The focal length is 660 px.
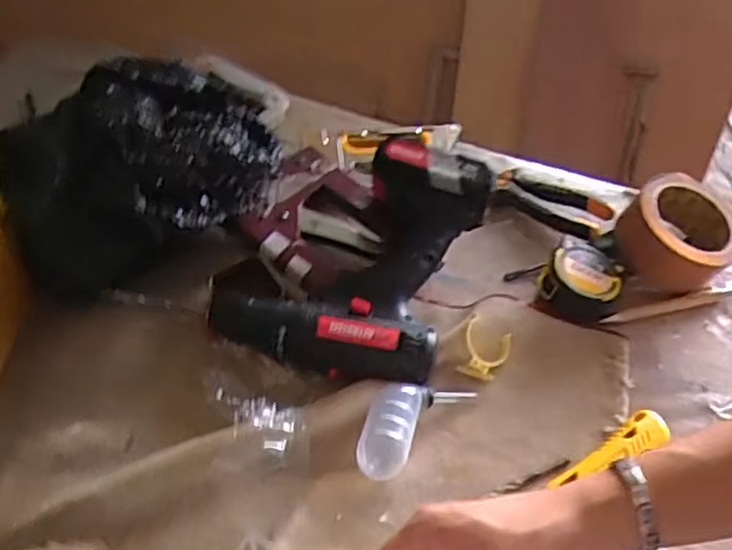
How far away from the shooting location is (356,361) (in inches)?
20.13

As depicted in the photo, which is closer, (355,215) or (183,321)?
(183,321)

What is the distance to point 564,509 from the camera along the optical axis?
0.349m

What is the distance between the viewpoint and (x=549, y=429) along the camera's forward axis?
0.521 m

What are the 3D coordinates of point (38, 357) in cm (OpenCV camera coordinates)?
(-26.5, 6.7, 53.2)

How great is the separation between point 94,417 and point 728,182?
1804mm

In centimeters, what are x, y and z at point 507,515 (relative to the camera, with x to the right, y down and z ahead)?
(7.5, 12.7, 34.9)

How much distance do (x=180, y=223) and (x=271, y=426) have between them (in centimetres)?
18.6

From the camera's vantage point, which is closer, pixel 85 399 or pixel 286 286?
pixel 85 399

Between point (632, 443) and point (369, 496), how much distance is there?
0.666 feet

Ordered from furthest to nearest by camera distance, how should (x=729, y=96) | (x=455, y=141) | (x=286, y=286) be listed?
1. (x=729, y=96)
2. (x=455, y=141)
3. (x=286, y=286)

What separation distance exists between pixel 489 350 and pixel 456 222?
11.4cm

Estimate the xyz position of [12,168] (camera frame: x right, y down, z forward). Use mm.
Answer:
(-315, -95, 587)

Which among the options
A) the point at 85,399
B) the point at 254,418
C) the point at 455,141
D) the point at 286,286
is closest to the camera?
the point at 254,418

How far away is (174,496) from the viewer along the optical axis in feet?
1.477

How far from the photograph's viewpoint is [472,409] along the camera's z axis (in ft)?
1.722

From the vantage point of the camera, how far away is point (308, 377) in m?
0.528

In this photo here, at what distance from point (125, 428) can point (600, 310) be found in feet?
1.338

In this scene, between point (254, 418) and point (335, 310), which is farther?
point (335, 310)

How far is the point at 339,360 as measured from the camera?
1.691 feet

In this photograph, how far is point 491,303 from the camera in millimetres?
572

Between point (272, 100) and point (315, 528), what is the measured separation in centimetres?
47.5

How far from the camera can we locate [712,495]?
342 mm
